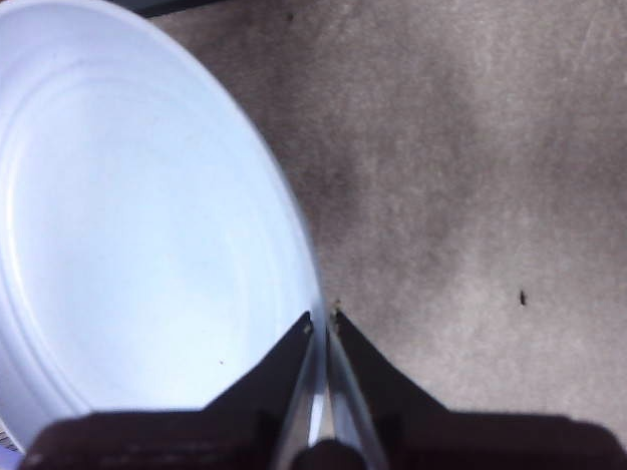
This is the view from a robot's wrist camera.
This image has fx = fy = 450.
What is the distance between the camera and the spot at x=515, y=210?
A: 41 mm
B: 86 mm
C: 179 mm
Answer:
C
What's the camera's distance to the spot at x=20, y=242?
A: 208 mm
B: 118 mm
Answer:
A
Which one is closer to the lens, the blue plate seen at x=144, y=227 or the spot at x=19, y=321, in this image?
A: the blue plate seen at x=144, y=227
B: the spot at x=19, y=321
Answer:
A
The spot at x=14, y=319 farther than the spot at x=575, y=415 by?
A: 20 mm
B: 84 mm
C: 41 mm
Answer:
C
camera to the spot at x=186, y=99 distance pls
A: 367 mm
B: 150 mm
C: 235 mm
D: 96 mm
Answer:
B
